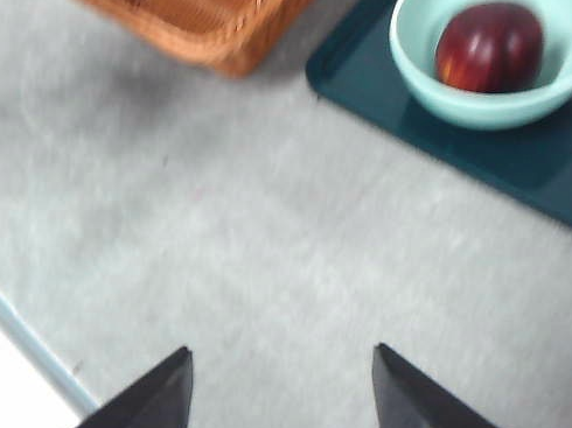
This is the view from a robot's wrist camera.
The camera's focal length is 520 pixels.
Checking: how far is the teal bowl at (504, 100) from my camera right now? Somewhere near 0.292 m.
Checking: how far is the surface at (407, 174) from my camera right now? Somewhere near 0.342 m.
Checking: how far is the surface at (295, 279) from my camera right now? Somewhere near 0.327 m.
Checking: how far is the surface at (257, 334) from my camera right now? Somewhere near 0.318 m.
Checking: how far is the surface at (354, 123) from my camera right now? Somewhere near 0.369 m.
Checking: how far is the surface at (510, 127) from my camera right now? Somewhere near 0.330 m.
